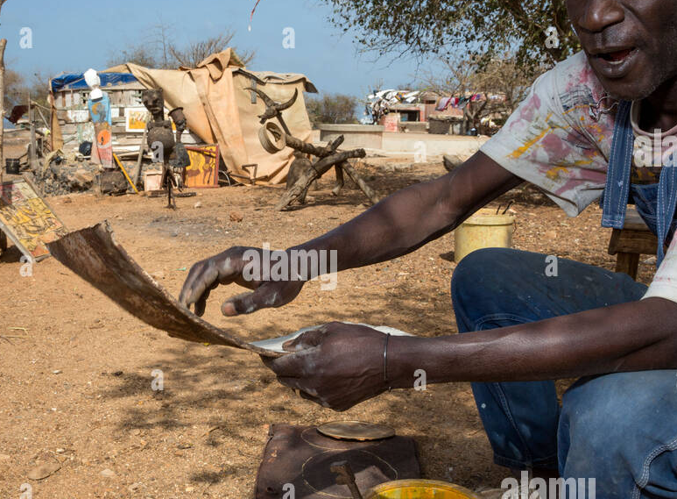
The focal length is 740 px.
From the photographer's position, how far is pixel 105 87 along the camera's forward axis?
50.9 ft

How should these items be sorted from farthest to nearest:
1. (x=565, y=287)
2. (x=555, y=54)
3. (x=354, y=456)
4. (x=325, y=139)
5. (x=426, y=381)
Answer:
1. (x=325, y=139)
2. (x=555, y=54)
3. (x=354, y=456)
4. (x=565, y=287)
5. (x=426, y=381)

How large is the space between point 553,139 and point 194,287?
1.13m

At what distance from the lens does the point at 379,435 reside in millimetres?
2967

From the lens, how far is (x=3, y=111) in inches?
280

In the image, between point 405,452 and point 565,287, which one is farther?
point 405,452

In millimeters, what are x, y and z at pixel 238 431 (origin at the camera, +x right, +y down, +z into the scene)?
(-437, 798, 3171)

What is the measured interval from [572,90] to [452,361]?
103cm

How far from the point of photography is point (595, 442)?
5.23ft

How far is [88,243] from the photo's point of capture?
164 cm

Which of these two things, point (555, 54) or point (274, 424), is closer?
point (274, 424)

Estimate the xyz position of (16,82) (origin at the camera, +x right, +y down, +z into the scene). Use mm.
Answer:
(-15997, -8241, 36508)

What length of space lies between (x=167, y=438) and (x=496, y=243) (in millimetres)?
3704

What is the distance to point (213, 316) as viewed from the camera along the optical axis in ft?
17.3

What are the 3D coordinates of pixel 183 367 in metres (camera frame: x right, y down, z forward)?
(-0.85, 0.65, 4.00)

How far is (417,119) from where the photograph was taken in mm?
30334

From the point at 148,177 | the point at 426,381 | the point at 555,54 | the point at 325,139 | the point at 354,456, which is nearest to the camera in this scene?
the point at 426,381

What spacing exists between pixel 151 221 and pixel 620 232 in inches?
284

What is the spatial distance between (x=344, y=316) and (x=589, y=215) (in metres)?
5.02

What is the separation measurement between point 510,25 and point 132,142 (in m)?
8.24

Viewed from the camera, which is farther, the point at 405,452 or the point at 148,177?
the point at 148,177

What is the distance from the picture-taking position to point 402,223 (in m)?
2.30

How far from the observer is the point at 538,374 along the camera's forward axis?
1580mm
